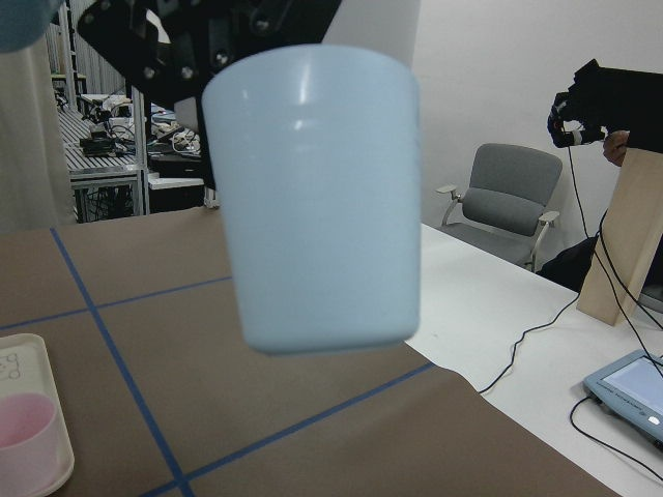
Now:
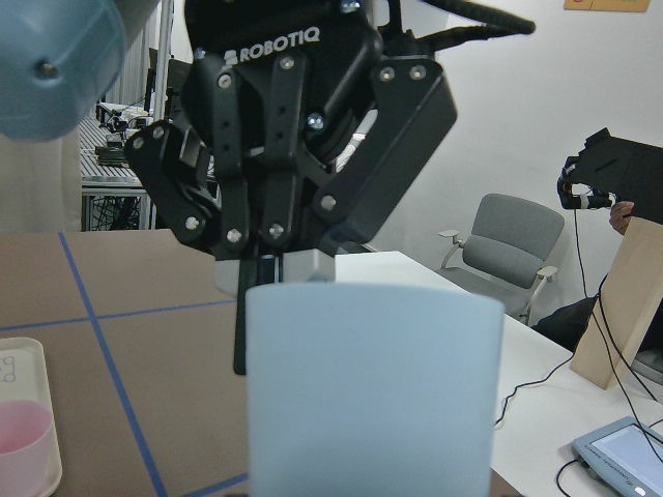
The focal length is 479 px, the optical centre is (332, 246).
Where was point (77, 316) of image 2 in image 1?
[76, 308]
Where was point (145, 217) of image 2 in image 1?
[139, 205]
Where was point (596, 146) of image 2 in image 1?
[585, 79]
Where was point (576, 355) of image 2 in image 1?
[582, 295]
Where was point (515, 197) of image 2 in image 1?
[510, 144]
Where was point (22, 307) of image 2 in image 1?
[20, 304]
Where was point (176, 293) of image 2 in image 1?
[174, 275]
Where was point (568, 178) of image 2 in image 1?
[559, 116]
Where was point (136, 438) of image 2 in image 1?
[145, 419]
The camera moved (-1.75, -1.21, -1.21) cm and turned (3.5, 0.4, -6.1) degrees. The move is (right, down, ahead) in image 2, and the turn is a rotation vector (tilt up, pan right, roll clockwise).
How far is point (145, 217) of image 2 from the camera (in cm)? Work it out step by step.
In image 1: (139, 205)
Lens distortion: small
Without the rotation = (139, 205) rotated by (-3.5, -0.4, 6.1) degrees = (140, 214)
Parallax in x = 140 - 145 = -5 px, too small to triangulate
Estimated depth: about 184.7 cm
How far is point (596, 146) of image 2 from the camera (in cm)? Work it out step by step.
In image 1: (585, 79)
Lens distortion: small
Without the rotation = (585, 79) rotated by (-3.5, -0.4, 6.1) degrees = (591, 138)
Parallax in y = 138 - 146 = -8 px, too small to triangulate
Estimated depth: about 111.2 cm
